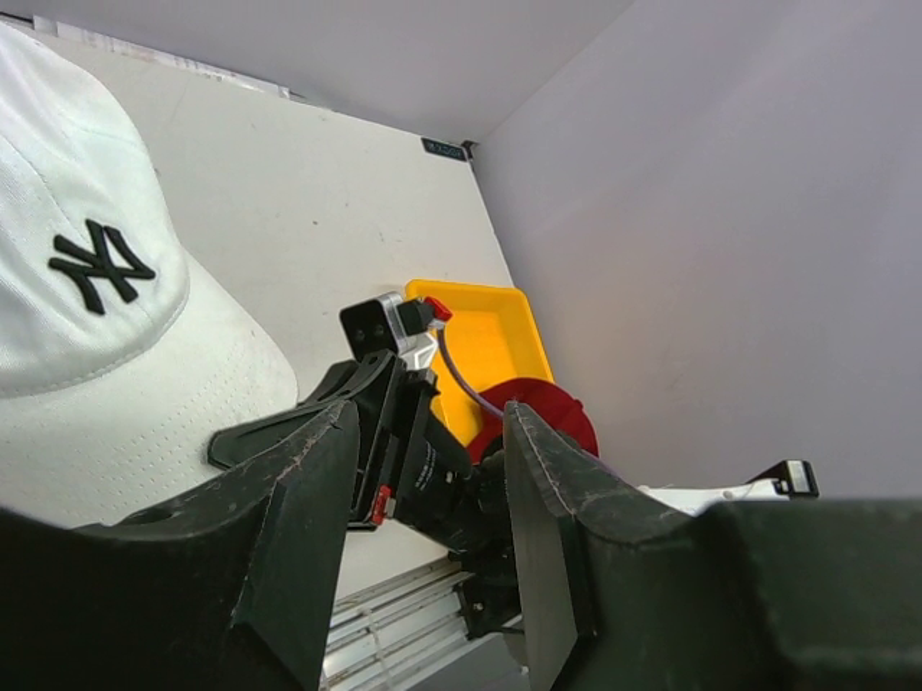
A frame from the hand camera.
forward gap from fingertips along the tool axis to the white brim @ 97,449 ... 1.1 in.
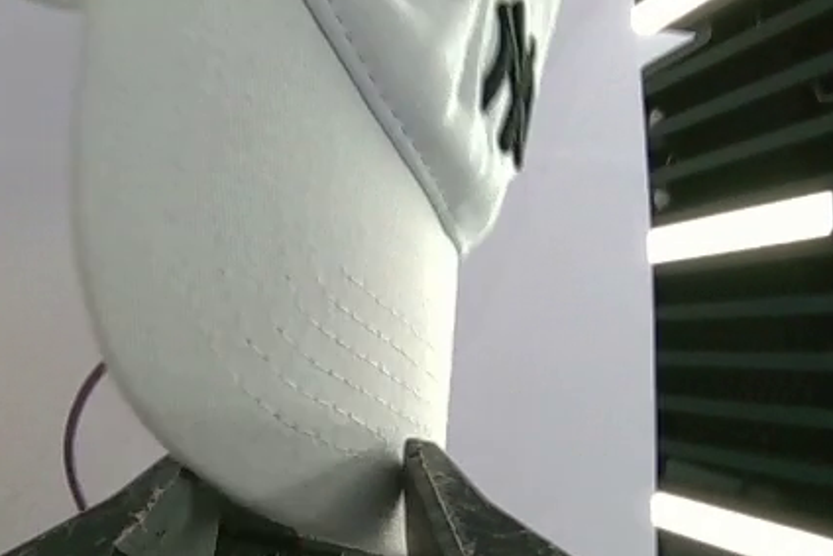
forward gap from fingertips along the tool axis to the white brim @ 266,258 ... 0.5 in.
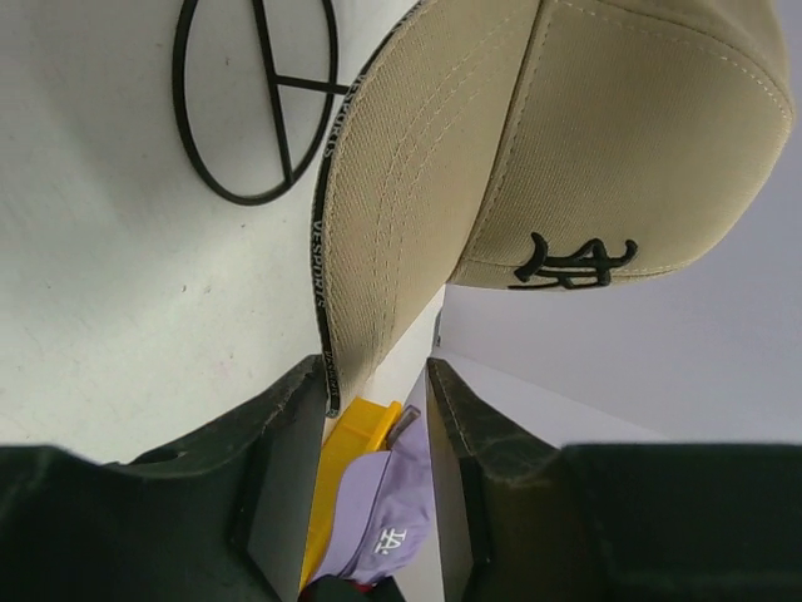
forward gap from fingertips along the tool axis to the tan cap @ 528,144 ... 2.4 in.
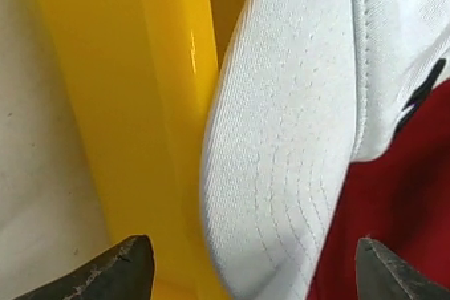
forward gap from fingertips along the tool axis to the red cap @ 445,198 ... 3.4 in.
